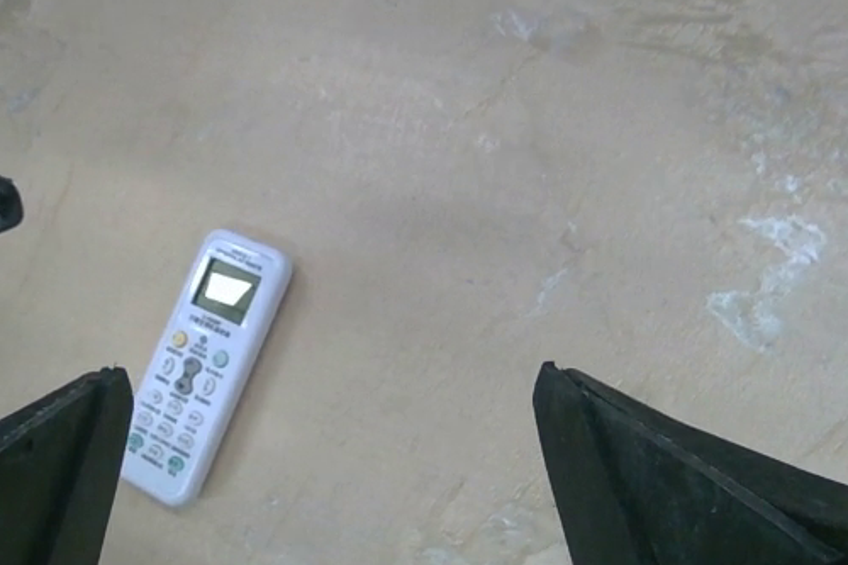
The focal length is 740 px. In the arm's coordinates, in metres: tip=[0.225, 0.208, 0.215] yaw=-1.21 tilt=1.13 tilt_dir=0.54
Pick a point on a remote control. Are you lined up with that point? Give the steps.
Remote control: at (226, 306)
Where the gripper would land if it went straight down: (488, 415)
Gap right in the image ≈ -0.120 m
Gap up in the image ≈ 0.052 m
Image right, in the arm's axes = (cos(yaw), sin(yaw)) = (cos(-1.21), sin(-1.21)) = (0.353, -0.936)
Image up, in the arm's axes = (-sin(yaw), cos(yaw)) = (0.936, 0.353)
Move = gap right × image right + gap up × image up = -0.120 × (0.353, -0.936) + 0.052 × (0.936, 0.353) = (0.006, 0.131) m
Goal = tip + move = (0.225, 0.208) + (0.006, 0.131) = (0.231, 0.339) m
Distance to move = √(0.006² + 0.131²) = 0.131 m
Lined up (within 0.02 m)? 0.131 ≥ 0.02, so no
